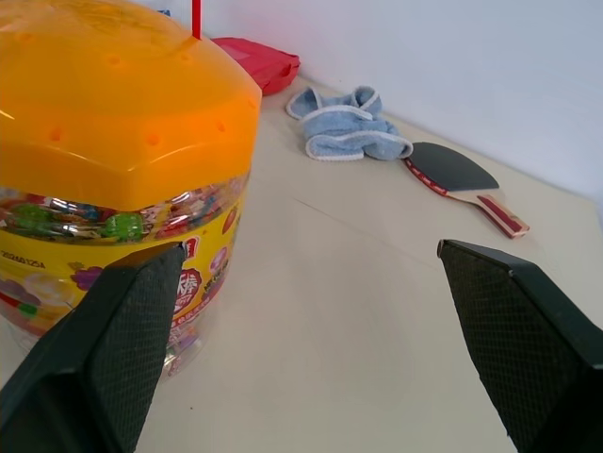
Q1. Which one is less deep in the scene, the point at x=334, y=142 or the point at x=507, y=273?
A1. point at x=507, y=273

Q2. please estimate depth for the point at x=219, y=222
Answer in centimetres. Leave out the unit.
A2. 16.3

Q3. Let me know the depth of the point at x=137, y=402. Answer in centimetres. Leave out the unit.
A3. 6.9

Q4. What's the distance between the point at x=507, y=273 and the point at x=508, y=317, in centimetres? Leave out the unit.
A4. 0.9

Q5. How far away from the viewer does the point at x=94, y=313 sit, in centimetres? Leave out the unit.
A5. 6.3

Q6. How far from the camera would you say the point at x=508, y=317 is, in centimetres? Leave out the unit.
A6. 7.2

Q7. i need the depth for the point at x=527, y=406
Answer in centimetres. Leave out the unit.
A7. 6.6

